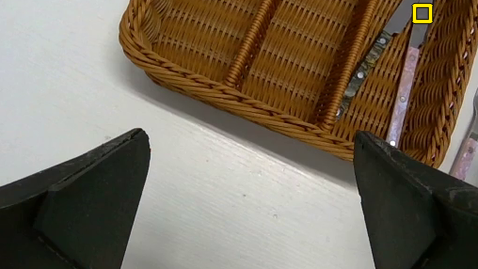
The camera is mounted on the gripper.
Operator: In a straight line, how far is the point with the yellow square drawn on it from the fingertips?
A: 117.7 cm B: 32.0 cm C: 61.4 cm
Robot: B: 32.0 cm
